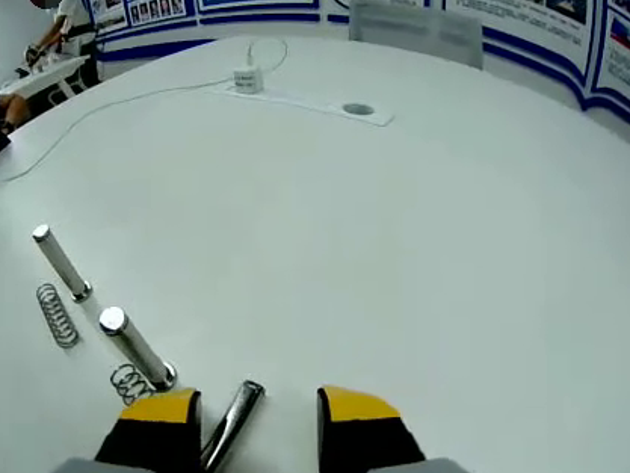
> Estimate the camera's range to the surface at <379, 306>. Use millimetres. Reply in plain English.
From the viewpoint of this photo, the surface at <379, 306> is 175mm away.
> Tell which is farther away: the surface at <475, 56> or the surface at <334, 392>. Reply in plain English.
Depth comparison of the surface at <475, 56> and the surface at <334, 392>: the farther is the surface at <475, 56>.
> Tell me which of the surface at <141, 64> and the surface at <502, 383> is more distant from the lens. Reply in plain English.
Measured from the camera, the farther of the surface at <141, 64> and the surface at <502, 383> is the surface at <141, 64>.
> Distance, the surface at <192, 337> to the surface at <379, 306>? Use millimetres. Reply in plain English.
The distance from the surface at <192, 337> to the surface at <379, 306> is 104mm.
